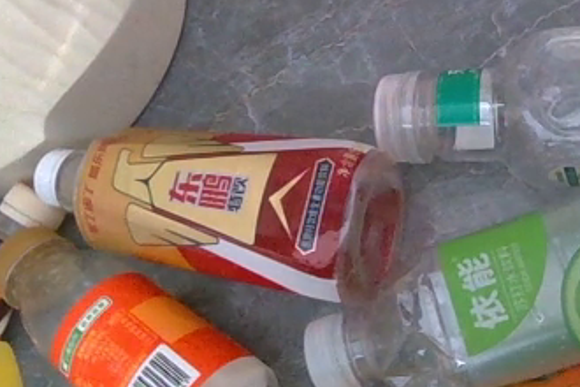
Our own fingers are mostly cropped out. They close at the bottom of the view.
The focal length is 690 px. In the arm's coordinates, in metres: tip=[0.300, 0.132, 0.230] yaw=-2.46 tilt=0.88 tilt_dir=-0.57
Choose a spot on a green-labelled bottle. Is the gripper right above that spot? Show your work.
Green-labelled bottle: pixel (547, 299)
Going straight down, the gripper lands at: (532, 380)
Gap right in the image ≈ 0.009 m
Gap up in the image ≈ 0.026 m
Image right, in the arm's axes = (cos(yaw), sin(yaw)) = (cos(-2.46), sin(-2.46)) = (-0.777, -0.630)
Image up, in the arm's axes = (-sin(yaw), cos(yaw)) = (0.630, -0.777)
Move = gap right × image right + gap up × image up = 0.009 × (-0.777, -0.630) + 0.026 × (0.630, -0.777) = (0.009, -0.026) m
Target = tip + move = (0.300, 0.132) + (0.009, -0.026) = (0.309, 0.106) m
Length of the move = √(0.009² + (-0.026)²) = 0.028 m
Lined up (within 0.02 m)? 0.028 ≥ 0.02, so no
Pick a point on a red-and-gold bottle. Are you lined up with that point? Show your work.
Red-and-gold bottle: pixel (231, 211)
Going straight down, the gripper lands at: (532, 380)
Gap right in the image ≈ -0.113 m
Gap up in the image ≈ 0.064 m
Image right, in the arm's axes = (cos(yaw), sin(yaw)) = (cos(-2.46), sin(-2.46)) = (-0.777, -0.630)
Image up, in the arm's axes = (-sin(yaw), cos(yaw)) = (0.630, -0.777)
Move = gap right × image right + gap up × image up = -0.113 × (-0.777, -0.630) + 0.064 × (0.630, -0.777) = (0.128, 0.021) m
Target = tip + move = (0.300, 0.132) + (0.128, 0.021) = (0.428, 0.153) m
Length of the move = √(0.128² + 0.021²) = 0.130 m
Lined up (within 0.02 m)? 0.130 ≥ 0.02, so no
